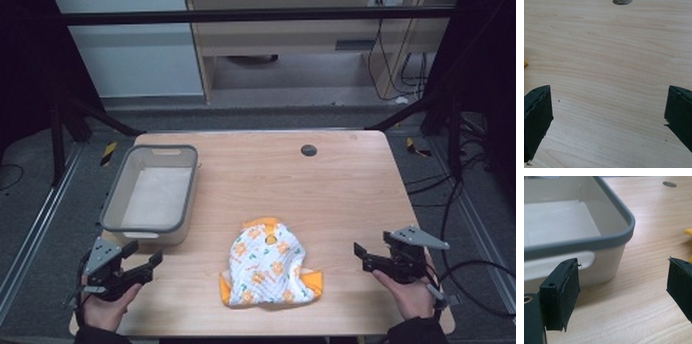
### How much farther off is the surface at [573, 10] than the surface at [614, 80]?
Estimated 0.150 meters.

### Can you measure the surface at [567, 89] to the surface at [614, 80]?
I'd say 0.069 meters.

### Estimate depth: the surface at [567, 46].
The depth is 0.278 meters.

